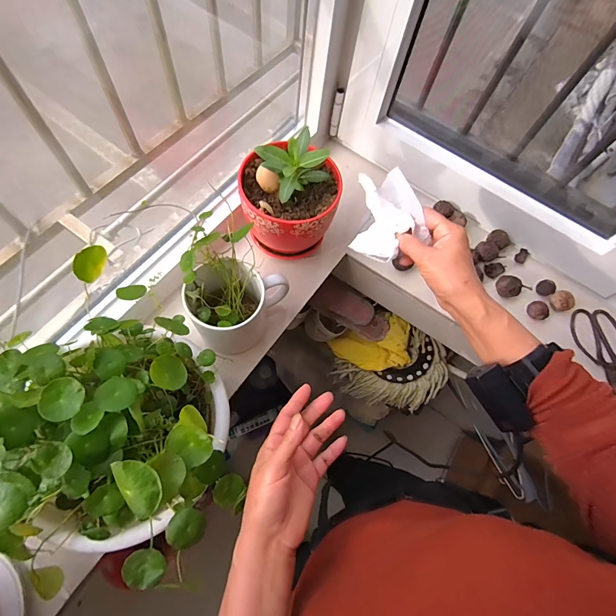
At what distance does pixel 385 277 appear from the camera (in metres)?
0.602

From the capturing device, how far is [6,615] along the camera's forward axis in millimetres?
390

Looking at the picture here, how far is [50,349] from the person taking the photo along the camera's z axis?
321 mm

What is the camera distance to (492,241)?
0.612 m

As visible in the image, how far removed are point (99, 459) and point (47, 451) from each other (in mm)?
41

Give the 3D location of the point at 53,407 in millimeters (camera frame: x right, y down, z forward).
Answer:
(-208, 81, 287)

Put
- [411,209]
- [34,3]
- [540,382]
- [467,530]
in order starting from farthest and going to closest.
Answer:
[34,3] > [411,209] > [540,382] > [467,530]

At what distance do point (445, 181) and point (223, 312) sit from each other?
0.457 m

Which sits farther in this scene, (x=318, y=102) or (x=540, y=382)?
(x=318, y=102)

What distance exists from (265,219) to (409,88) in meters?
0.608

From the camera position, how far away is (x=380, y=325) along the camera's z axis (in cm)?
76.9

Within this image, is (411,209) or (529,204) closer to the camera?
(411,209)

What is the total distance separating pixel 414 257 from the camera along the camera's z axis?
1.286 feet

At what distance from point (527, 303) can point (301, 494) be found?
1.622 ft

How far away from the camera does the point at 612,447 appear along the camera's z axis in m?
0.313

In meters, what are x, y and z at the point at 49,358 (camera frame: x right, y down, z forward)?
(-0.228, 0.044, 0.311)

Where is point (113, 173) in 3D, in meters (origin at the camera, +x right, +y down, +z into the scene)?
(-0.382, -0.264, 0.694)

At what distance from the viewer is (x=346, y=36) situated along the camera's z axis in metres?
0.546

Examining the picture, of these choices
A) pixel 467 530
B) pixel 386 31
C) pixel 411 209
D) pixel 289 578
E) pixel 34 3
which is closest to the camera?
pixel 467 530

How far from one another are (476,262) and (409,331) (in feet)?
0.763

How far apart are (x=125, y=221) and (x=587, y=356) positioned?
835 mm

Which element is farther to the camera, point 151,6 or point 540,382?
point 151,6

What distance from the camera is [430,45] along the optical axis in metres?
0.752
